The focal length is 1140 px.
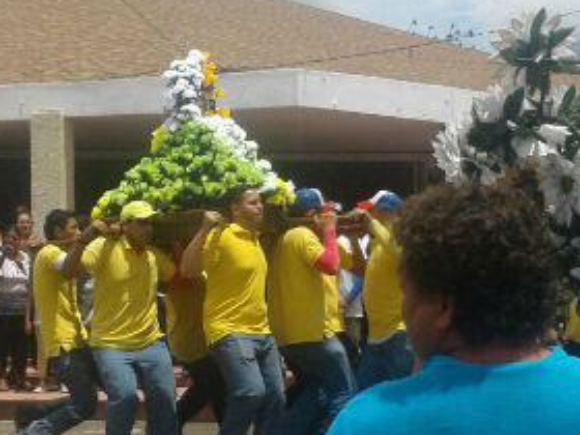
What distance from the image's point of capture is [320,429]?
747 cm

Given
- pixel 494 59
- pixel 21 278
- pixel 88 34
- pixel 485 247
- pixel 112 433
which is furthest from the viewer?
pixel 88 34

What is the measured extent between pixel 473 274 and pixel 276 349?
5114mm

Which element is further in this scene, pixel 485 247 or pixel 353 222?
pixel 353 222

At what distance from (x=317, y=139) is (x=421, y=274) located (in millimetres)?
12151

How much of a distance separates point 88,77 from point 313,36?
17.2ft

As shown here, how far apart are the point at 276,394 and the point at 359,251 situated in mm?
1627

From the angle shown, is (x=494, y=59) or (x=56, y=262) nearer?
(x=494, y=59)

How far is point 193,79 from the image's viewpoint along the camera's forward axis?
729 cm

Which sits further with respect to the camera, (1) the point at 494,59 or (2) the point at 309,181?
(2) the point at 309,181

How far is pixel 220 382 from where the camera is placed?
7548mm

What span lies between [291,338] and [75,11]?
9963 millimetres

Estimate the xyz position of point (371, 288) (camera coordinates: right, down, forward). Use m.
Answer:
(0.49, 0.43, 6.80)

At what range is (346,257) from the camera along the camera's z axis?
8.13m

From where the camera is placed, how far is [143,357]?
22.5ft

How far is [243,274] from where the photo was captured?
6657 mm

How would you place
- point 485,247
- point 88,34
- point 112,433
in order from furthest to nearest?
point 88,34, point 112,433, point 485,247

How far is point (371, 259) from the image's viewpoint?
22.7 ft

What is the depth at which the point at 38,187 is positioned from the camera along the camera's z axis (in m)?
11.4

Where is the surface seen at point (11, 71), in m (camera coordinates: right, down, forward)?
(-3.19, -1.67, 13.06)

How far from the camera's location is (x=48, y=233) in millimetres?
7687

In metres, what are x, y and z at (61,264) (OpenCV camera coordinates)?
(-1.49, 0.30, 7.39)

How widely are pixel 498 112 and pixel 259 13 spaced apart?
14.0 meters
